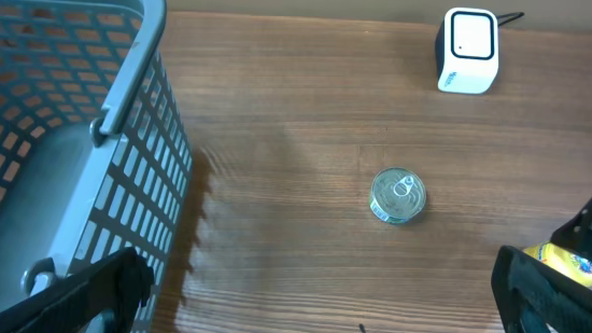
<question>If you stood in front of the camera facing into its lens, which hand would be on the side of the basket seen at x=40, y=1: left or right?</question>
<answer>right</answer>
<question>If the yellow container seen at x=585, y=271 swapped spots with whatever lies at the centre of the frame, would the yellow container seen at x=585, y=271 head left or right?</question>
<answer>left</answer>
